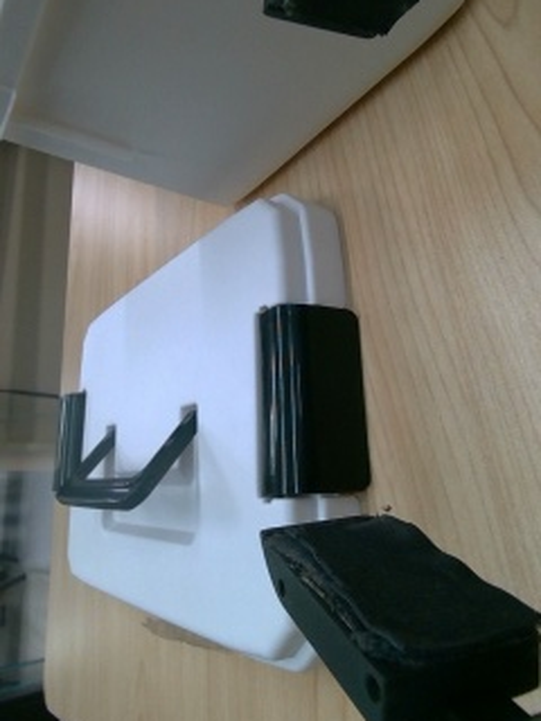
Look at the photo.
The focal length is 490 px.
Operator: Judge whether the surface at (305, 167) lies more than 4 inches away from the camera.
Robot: yes
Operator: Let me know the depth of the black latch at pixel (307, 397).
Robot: 6.7 inches
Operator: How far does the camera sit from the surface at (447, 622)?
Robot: 2.5 inches
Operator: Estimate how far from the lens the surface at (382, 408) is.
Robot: 6.7 inches
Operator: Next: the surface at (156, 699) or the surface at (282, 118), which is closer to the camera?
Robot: the surface at (282, 118)
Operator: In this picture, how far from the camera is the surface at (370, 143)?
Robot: 7.4 inches
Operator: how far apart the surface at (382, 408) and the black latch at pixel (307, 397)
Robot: 1.0 inches
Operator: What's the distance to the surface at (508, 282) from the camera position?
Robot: 5.5 inches
